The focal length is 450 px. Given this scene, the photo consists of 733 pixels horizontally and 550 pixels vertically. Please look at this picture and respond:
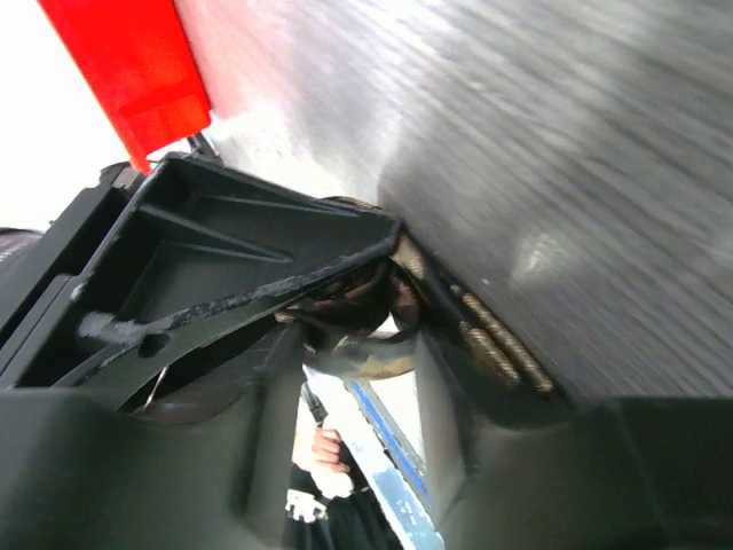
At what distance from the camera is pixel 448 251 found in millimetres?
132

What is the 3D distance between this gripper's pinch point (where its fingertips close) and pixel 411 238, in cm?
3.5

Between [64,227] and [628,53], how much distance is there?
15.3 cm

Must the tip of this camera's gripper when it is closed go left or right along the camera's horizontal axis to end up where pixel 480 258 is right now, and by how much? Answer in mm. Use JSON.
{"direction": "right", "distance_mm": 32}

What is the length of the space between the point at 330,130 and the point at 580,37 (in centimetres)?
11.4

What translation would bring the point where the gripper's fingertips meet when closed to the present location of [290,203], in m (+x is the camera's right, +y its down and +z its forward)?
(-0.024, -0.042, 0.003)

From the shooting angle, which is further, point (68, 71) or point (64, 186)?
point (64, 186)

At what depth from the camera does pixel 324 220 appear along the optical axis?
148mm

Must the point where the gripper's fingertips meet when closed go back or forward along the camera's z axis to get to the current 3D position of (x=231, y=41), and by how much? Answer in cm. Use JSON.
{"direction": "forward", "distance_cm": 7.9}

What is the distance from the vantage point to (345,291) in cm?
14.7

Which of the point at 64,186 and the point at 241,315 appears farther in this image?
the point at 64,186

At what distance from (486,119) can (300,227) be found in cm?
7.5

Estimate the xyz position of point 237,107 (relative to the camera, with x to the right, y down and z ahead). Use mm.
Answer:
(-85, -108, 289)

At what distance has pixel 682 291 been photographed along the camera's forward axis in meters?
0.070

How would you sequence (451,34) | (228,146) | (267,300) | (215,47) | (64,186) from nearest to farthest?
1. (451,34)
2. (267,300)
3. (215,47)
4. (228,146)
5. (64,186)

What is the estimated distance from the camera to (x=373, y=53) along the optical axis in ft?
0.380

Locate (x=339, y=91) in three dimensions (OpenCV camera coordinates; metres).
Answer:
(-0.009, -0.059, 0.145)

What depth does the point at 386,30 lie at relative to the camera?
10.6cm

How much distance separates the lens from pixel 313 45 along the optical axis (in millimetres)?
146

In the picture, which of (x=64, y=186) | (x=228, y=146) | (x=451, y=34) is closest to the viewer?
(x=451, y=34)

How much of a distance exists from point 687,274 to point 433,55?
65mm

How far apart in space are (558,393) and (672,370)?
0.038m

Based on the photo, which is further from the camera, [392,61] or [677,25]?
[392,61]

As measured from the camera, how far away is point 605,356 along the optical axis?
0.094 metres

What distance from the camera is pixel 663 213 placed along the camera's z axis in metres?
0.067

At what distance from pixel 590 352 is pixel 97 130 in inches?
34.04

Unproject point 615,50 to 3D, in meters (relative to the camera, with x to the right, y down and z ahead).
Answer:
(0.034, -0.031, 0.061)
